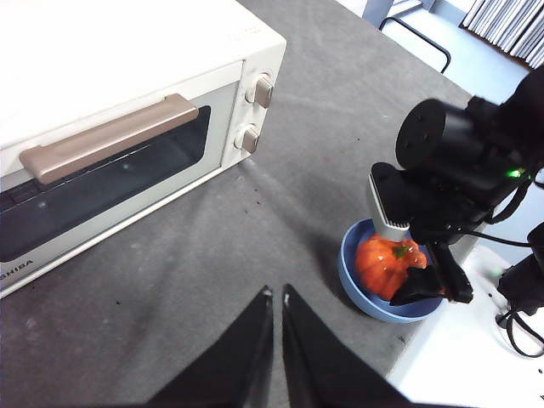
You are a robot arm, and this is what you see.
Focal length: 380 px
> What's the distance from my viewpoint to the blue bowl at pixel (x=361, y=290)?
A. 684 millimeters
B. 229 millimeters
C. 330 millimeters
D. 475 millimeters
D.
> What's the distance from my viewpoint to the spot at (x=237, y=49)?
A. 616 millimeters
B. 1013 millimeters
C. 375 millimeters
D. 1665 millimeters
C.
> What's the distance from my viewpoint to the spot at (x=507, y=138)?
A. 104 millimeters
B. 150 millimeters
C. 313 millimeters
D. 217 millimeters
C.
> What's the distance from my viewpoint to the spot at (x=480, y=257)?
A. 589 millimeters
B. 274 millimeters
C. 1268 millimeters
A.
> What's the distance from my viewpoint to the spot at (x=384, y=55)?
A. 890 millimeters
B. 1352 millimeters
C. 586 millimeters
A.
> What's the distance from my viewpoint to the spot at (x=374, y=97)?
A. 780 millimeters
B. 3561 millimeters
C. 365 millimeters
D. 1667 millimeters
A.
